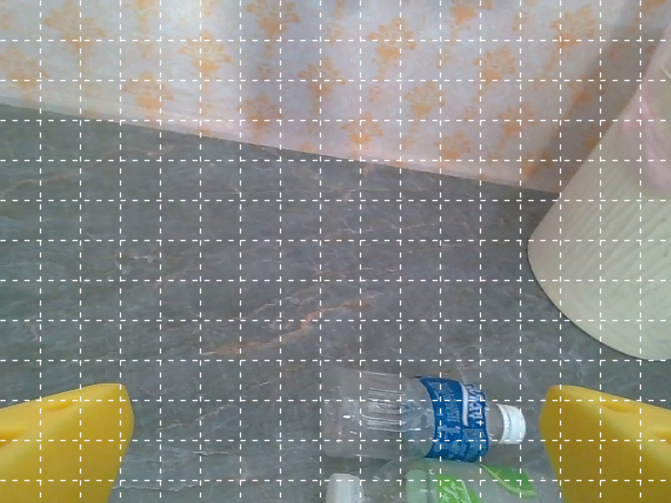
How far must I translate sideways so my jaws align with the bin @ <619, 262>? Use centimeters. 28.6 cm to the right
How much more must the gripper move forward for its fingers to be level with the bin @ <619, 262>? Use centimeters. about 30.3 cm
